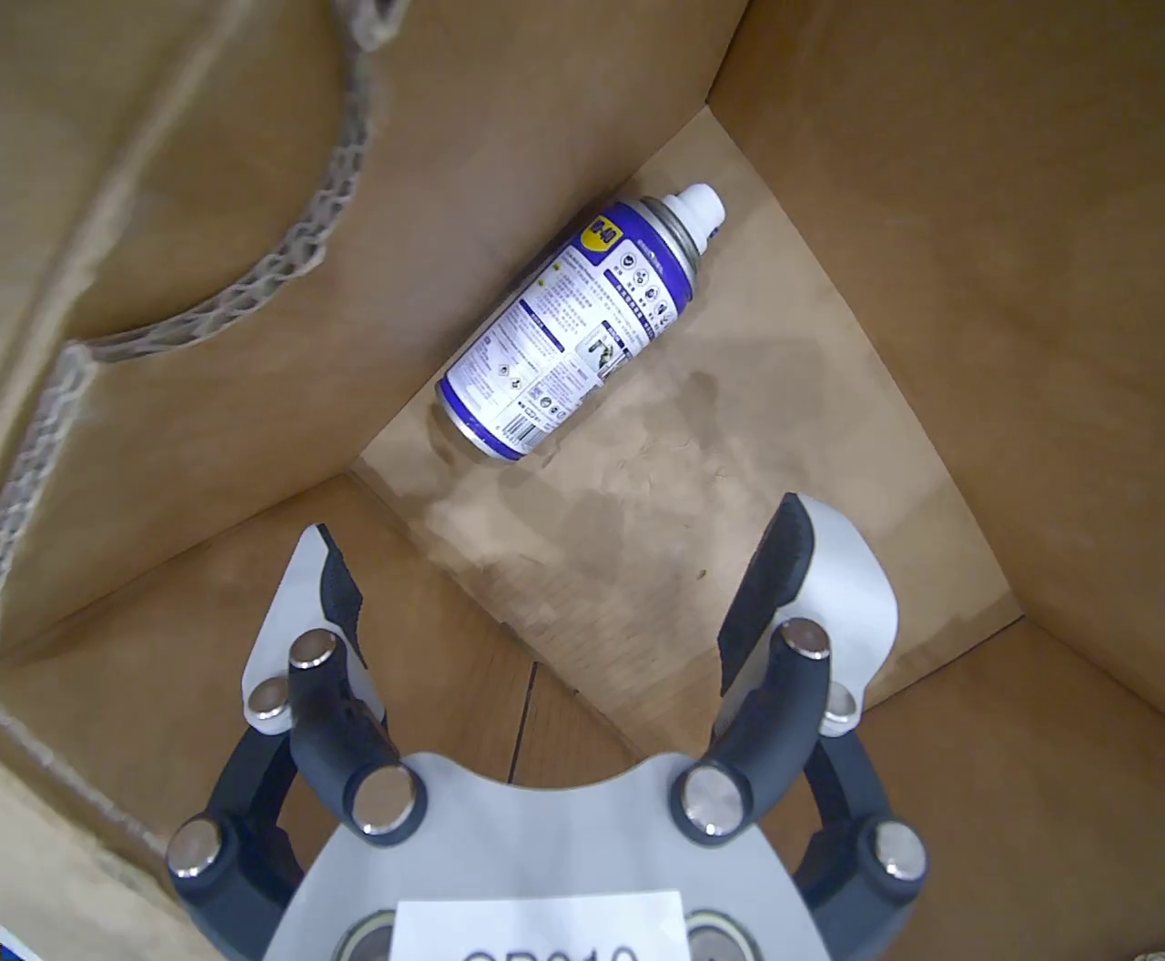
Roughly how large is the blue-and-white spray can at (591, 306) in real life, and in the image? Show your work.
Real size ≈ 12.6 cm
Endpoints: (461, 434), (713, 188)
Size in pixels = √((713 − 461)² + (434 − 188)²) = 352 px
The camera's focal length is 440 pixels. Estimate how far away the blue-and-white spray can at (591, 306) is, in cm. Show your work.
Distance from the camera = focal length × real size / size in pixels = 440 × 12.6 / 352 = 15.8 cm
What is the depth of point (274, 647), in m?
0.084
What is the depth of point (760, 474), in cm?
20.1
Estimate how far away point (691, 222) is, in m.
0.150
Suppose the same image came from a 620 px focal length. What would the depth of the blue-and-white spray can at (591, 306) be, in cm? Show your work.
Distance from the camera = focal length × real size / size in pixels = 620 × 12.6 / 352 = 22.2 cm
